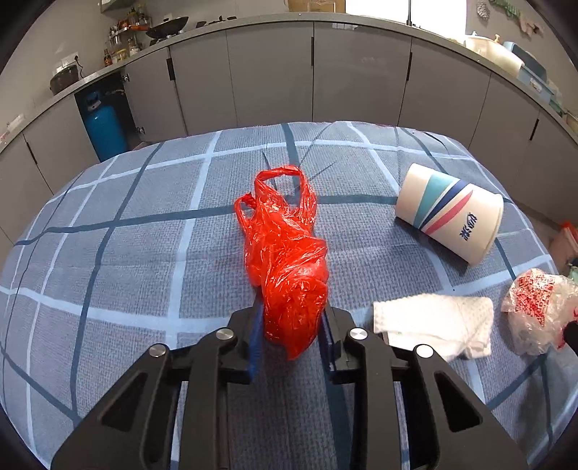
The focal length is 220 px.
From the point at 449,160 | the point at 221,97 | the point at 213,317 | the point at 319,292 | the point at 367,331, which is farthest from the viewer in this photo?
the point at 221,97

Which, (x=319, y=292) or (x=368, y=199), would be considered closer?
(x=319, y=292)

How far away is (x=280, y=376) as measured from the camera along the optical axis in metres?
0.11

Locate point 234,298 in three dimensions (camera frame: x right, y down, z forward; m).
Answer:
(-0.037, 0.041, 0.142)

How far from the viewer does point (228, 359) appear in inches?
2.67

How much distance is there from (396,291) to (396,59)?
3.355 ft

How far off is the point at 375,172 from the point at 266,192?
135mm

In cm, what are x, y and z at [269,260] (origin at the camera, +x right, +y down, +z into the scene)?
(-1.0, 1.2, 11.4)

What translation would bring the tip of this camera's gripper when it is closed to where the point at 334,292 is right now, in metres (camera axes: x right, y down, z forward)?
(0.030, 0.002, 0.014)

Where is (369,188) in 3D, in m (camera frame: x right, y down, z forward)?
(0.080, -0.049, 0.209)

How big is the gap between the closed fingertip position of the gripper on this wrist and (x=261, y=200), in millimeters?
68

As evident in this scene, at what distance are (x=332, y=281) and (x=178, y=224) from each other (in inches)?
5.60

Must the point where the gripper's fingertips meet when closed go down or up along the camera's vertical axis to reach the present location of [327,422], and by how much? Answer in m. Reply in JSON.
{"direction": "down", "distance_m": 0.069}

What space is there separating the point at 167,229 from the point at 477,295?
0.28m

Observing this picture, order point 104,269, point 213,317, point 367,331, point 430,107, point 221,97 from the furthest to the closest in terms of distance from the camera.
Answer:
point 221,97 → point 430,107 → point 104,269 → point 213,317 → point 367,331

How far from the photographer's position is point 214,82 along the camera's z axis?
0.93 m

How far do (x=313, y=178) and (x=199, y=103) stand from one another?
1231 millimetres

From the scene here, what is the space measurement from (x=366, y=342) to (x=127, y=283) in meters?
0.18

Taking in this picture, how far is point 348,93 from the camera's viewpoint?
0.85 metres

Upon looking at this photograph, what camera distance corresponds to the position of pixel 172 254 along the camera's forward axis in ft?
0.55

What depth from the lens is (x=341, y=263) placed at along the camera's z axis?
157 millimetres

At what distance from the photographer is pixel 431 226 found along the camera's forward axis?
15.0 cm

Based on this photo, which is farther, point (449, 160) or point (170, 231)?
point (449, 160)

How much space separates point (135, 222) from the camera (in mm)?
192

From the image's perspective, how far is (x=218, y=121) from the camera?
3.710 ft

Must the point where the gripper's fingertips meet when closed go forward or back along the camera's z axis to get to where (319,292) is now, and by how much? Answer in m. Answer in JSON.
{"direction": "back", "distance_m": 0.029}

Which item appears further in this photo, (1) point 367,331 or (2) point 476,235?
(2) point 476,235
